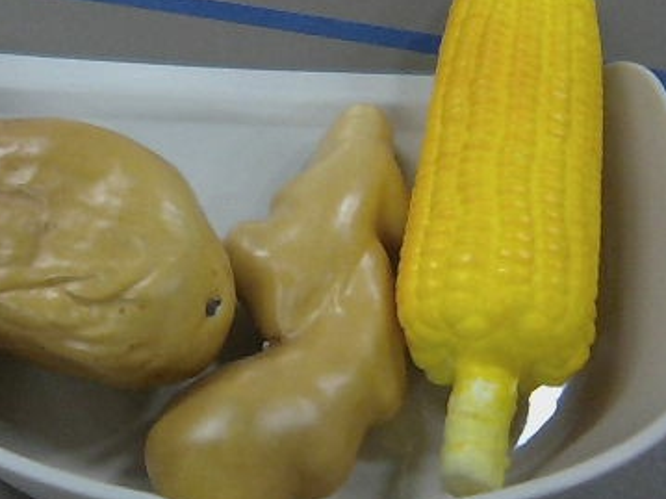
What's the range from the camera to the spot at (448, 247) in m? Reply in plain English.
Answer: Depth: 0.210 meters.
Next, the distance between the spot at (93, 39) and the spot at (151, 362). (Unit: m) Reply in plain English.
Answer: That's roughly 0.142 meters.
Would the spot at (485, 102) be more than 0.4 meters from the camera in this shot? Reply YES or NO.
Answer: NO
Distance from the spot at (36, 409) to the spot at (127, 299) in m? Reply in plain English.
Answer: I get 0.047 meters.
Camera distance of the spot at (127, 299) in m? Reply in plain English.
Answer: About 0.185 meters from the camera.
